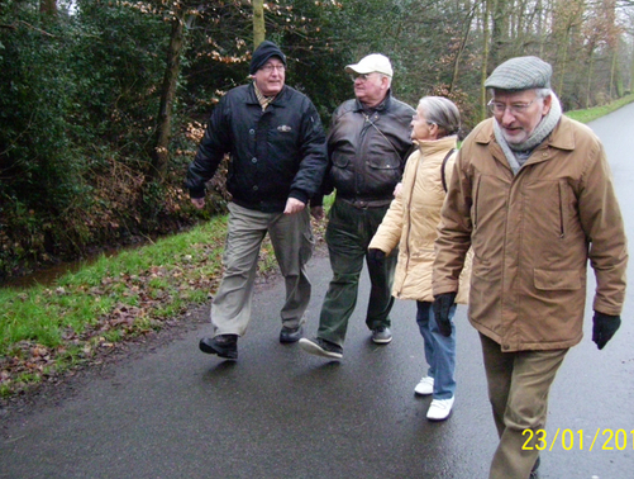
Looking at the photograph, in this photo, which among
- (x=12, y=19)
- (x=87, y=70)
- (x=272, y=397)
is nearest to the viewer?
(x=272, y=397)

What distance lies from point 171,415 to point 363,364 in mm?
1469

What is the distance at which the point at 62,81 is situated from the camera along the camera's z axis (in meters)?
10.3

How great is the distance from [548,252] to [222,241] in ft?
23.2

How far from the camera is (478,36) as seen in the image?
82.7 feet

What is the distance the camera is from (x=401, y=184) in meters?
4.57

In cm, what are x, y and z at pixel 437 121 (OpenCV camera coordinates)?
(71, -70, 425)

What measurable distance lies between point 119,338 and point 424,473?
304 cm

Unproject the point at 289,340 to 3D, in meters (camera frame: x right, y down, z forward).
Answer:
(-0.22, 0.79, 5.69)

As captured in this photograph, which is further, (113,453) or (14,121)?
(14,121)

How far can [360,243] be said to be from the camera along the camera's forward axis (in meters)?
5.14

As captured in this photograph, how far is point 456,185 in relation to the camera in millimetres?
3393

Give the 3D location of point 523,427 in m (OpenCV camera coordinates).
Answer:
(0.86, 0.78, 3.03)

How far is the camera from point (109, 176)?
1177 cm

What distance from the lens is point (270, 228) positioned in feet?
17.6

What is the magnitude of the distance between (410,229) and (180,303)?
10.0 feet

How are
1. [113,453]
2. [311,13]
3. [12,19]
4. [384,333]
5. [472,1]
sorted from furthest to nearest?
[472,1] → [311,13] → [12,19] → [384,333] → [113,453]

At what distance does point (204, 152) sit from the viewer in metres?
5.31

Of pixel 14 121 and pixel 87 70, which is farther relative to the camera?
pixel 87 70

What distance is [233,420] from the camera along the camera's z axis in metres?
4.36

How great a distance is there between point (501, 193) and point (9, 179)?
27.7 ft

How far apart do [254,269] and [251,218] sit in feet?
1.28

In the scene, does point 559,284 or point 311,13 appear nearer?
point 559,284
